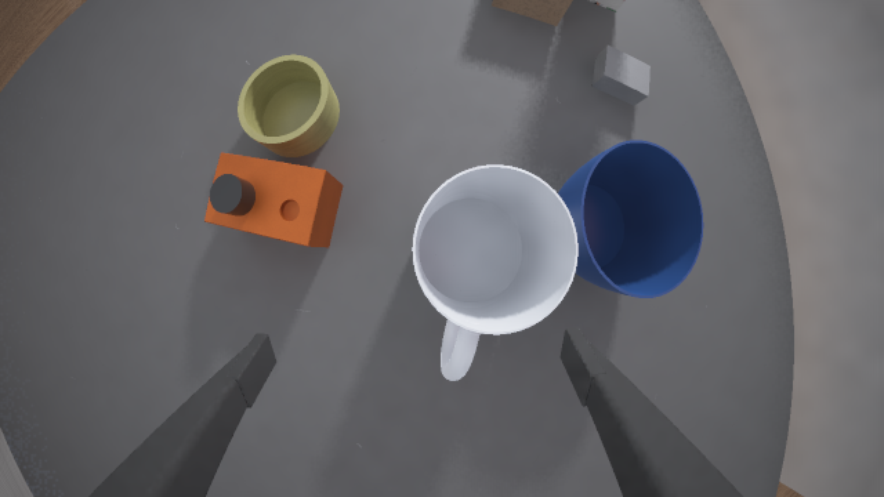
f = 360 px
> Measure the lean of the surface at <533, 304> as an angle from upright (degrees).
1°
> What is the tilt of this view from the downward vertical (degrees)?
4°
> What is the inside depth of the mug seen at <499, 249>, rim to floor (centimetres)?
8.0 centimeters
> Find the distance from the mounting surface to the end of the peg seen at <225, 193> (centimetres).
1.7 centimeters
